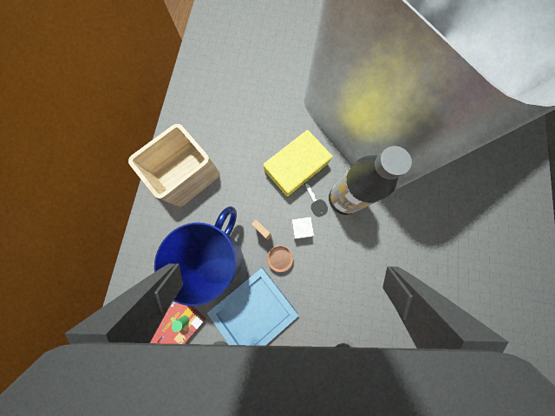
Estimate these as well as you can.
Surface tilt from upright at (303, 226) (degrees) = 90
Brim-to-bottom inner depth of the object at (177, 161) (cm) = 5.7
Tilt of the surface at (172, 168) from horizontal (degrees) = 0
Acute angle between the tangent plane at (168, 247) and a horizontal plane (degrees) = 87
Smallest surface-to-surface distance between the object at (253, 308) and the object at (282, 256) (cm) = 1.1
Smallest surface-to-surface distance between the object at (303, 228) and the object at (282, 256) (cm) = 1.8
